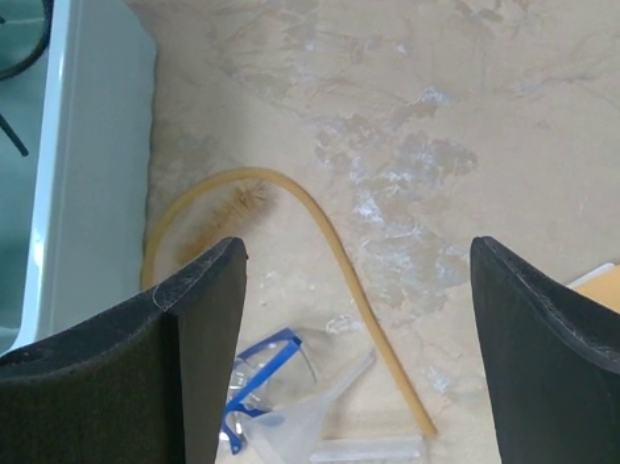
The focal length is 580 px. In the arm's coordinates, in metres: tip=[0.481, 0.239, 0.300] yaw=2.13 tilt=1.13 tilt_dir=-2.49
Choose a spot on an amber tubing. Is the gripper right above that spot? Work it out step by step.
Amber tubing: pixel (346, 272)
Spot straight below the gripper: (431, 294)
Error right in the image ≈ -0.063 m
Error up in the image ≈ 0.017 m
Image right, in the arm's axes = (cos(yaw), sin(yaw)) = (cos(2.13), sin(2.13)) = (-0.531, 0.848)
Image up, in the arm's axes = (-sin(yaw), cos(yaw)) = (-0.848, -0.531)
Move = error right × image right + error up × image up = -0.063 × (-0.531, 0.848) + 0.017 × (-0.848, -0.531) = (0.019, -0.062) m
Target = tip + move = (0.481, 0.239) + (0.019, -0.062) = (0.500, 0.177) m
Distance to move = √(0.019² + (-0.062)²) = 0.065 m
Lined up (within 0.02 m)? 0.065 ≥ 0.02, so no
